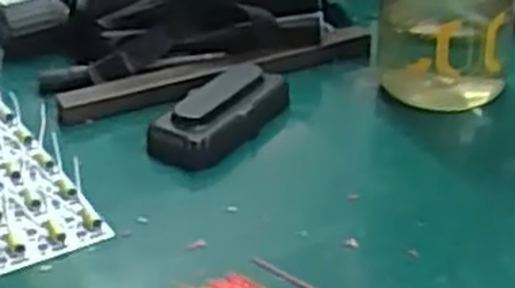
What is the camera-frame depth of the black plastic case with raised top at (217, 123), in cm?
61.7
